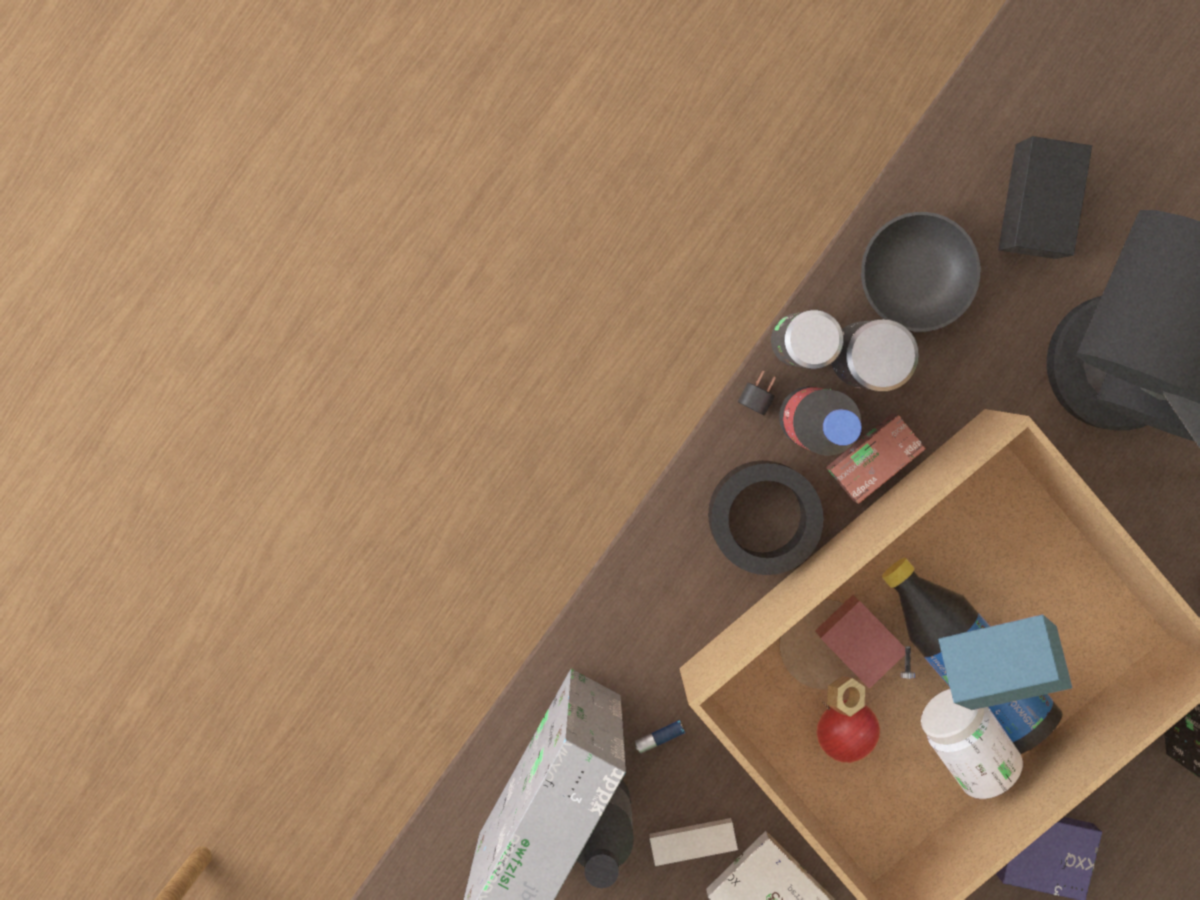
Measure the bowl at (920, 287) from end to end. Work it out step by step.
Real size ≈ 11.5 cm
Edges: (920, 212), (920, 330)
Size in pixels = 330 − 212 = 118 px
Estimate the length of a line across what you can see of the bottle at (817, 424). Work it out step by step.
Real size ≈ 5.8 cm
Edges: (806, 448), (834, 391)
Size in pixels = √((834 − 806)² + (448 − 391)²) = 64 px
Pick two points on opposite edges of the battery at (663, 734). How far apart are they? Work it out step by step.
Real size ≈ 5.1 cm
Edges: (636, 747), (682, 726)
Size in pixels = √((682 − 636)² + (747 − 726)²) = 51 px
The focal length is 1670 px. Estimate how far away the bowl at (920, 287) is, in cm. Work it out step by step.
Distance = focal length × real size / size in pixels = 1670 × 11.5 / 118 = 162.8 cm
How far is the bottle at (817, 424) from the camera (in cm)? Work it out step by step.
Distance = focal length × real size / size in pixels = 1670 × 5.8 / 64 = 151.3 cm
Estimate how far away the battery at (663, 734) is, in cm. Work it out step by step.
Distance = focal length × real size / size in pixels = 1670 × 5.1 / 51 = 167.0 cm
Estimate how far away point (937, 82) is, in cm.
233.8
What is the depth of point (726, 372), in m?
2.362
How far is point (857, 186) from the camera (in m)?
2.346
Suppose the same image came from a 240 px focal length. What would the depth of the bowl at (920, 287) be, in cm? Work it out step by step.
Distance = focal length × real size / size in pixels = 240 × 11.5 / 118 = 23.4 cm
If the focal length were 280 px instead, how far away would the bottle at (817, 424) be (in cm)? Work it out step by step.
Distance = focal length × real size / size in pixels = 280 × 5.8 / 64 = 25.4 cm
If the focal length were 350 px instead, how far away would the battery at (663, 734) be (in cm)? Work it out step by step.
Distance = focal length × real size / size in pixels = 350 × 5.1 / 51 = 35.0 cm
